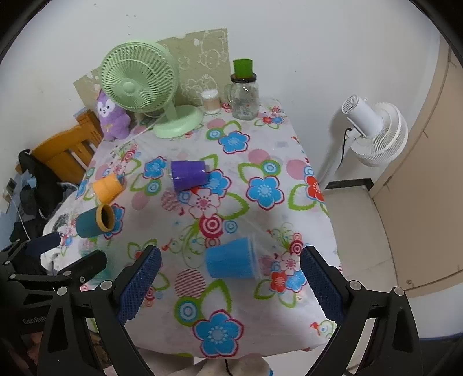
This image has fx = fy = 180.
Of the pair the orange cup @ [108, 187] and the green desk fan, the one farther out is the orange cup.
Straight-line distance, the purple cup @ [188, 174] to the orange cup @ [108, 187]: 8.7 inches.
From the light blue cup @ [233, 259] to the green desk fan @ [139, 72] it is 16.3 inches.
In reality, the purple cup @ [188, 174] is 2.8 inches wide.
Along the camera's viewing axis, the light blue cup @ [233, 259] is 9.8 inches out.
